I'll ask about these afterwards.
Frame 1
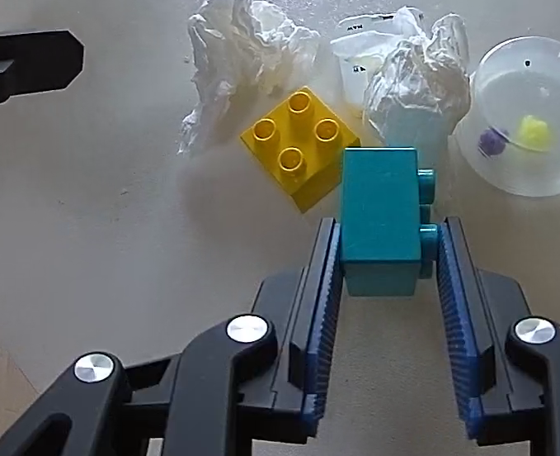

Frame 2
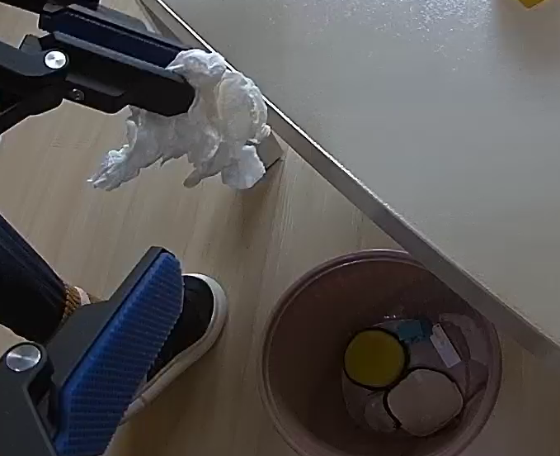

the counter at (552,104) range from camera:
20 cm
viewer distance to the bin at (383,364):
59 cm
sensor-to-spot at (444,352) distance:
58 cm
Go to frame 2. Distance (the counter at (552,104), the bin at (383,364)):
45 cm
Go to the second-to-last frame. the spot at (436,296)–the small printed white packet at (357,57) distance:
10 cm
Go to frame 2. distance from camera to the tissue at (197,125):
17 cm
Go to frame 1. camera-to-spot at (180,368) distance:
8 cm
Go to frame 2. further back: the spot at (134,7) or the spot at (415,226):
The spot at (134,7)
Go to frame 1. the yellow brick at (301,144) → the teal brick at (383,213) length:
6 cm
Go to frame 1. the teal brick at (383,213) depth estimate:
12 cm
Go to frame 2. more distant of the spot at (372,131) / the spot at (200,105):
The spot at (372,131)
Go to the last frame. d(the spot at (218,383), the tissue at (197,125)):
57 cm
